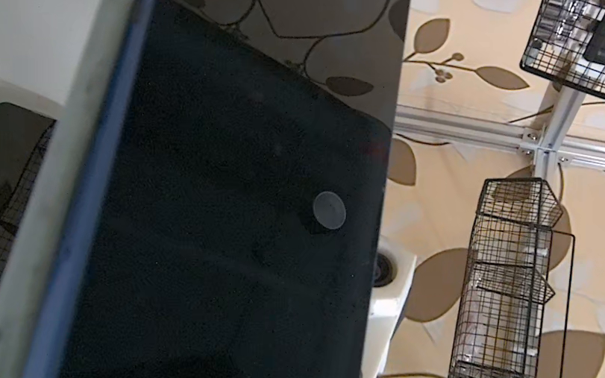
closer: the spot at pixel <400, 180> or the spot at pixel <490, 22> = the spot at pixel <490, 22>
direct distance the spot at pixel <448, 42>–the spot at pixel <580, 99> = 20.4cm
the spot at pixel <2, 317> or the spot at pixel <580, 99> in front = the spot at pixel <2, 317>
distance camera to the spot at pixel <448, 42> = 69.8cm
the spot at pixel <421, 27> to the spot at pixel <452, 54> straight line = 6.4cm
3D dist the spot at pixel <490, 22> to the spot at pixel <2, 317> = 67.2cm
